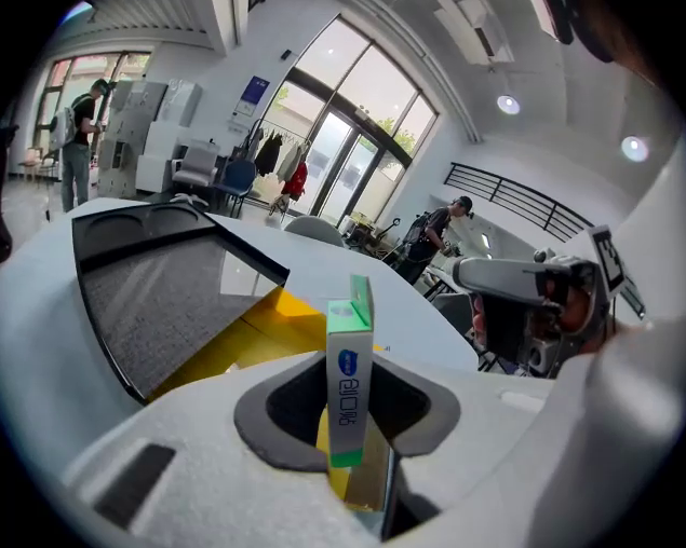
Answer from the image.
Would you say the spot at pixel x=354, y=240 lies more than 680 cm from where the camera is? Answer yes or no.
no
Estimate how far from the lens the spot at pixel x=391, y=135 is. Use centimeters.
315.0
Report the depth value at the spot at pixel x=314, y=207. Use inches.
142.1
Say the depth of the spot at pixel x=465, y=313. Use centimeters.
100.6
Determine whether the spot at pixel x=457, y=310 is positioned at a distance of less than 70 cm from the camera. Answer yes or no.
no
